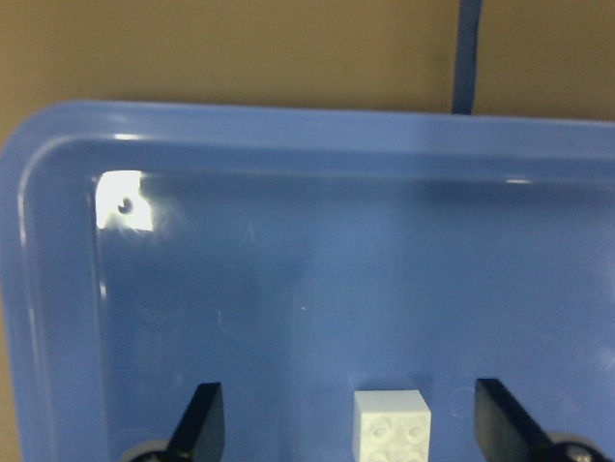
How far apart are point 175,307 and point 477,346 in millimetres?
144

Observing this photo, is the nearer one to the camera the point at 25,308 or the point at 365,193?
the point at 25,308

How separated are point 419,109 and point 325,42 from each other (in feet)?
0.163

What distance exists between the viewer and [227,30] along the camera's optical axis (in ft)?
0.609

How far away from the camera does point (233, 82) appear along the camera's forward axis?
0.622ft

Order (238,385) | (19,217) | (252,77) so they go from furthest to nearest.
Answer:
(238,385) > (252,77) > (19,217)

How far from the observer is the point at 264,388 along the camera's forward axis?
0.213 meters

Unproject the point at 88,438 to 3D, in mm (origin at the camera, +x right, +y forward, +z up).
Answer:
(-99, 203, -94)

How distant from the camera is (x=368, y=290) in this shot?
0.208 meters

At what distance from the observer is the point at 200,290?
20.3cm

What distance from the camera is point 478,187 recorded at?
0.667 ft

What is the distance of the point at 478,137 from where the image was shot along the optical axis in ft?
0.556

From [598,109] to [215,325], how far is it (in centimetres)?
20.0

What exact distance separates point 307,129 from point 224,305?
90mm

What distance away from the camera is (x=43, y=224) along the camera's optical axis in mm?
169

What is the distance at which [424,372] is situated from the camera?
217mm

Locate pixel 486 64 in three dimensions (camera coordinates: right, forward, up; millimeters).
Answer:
(78, 195, 72)

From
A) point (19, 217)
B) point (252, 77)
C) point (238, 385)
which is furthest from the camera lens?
point (238, 385)

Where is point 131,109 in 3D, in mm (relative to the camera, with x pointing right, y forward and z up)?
(-62, 159, 43)

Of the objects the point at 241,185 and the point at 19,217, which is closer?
the point at 19,217

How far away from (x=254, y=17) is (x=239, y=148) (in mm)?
60

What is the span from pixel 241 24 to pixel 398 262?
123 millimetres

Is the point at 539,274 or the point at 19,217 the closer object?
the point at 19,217
